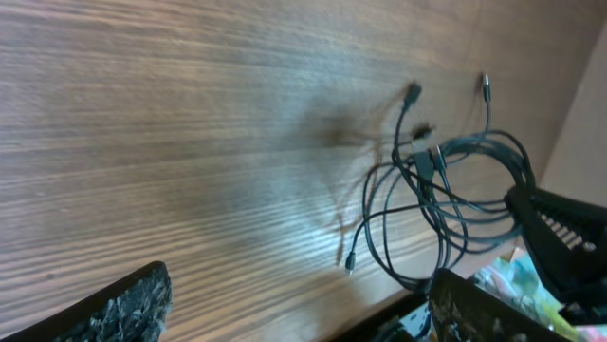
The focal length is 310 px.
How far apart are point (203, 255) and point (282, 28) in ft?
0.592

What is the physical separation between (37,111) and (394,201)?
1.101 feet

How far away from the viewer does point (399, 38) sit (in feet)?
0.938

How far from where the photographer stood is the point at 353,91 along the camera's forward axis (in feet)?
0.901

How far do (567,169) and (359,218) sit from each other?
0.602m

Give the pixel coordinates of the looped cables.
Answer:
(446, 191)

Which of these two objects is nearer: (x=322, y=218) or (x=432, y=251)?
(x=322, y=218)

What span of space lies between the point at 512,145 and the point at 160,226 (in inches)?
22.41

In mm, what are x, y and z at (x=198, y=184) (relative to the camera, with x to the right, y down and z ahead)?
(-75, 9, 219)

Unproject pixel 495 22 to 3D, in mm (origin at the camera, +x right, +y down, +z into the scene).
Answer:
(233, -182, 371)

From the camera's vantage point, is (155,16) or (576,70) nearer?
(155,16)

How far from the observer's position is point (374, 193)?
0.344 m

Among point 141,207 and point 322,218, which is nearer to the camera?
point 141,207

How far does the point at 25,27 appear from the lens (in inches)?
5.61

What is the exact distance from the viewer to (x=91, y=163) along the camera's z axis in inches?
6.94

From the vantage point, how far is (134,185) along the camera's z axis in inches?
7.64

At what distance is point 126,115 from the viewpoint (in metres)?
0.179

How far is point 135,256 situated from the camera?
0.210 meters
